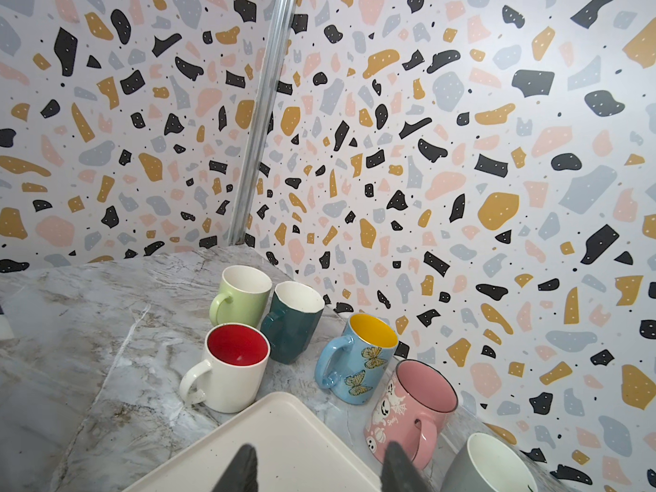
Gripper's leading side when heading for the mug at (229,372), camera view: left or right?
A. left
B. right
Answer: A
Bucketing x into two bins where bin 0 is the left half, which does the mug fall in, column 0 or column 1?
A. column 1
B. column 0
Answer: B
